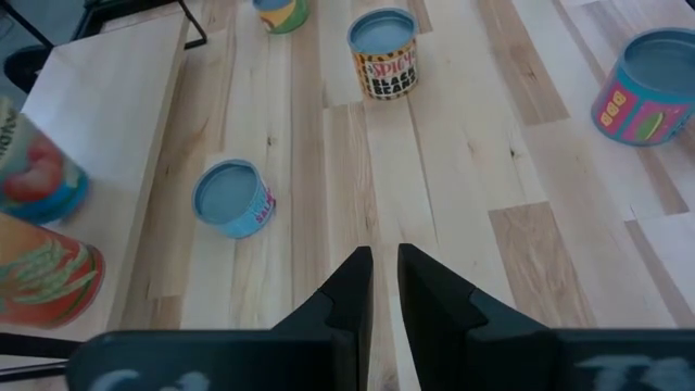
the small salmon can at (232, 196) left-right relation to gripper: left
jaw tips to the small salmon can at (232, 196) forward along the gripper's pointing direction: 20.0 cm
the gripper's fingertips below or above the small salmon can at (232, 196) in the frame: below
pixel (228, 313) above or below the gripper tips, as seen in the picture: below
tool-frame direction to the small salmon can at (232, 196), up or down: down
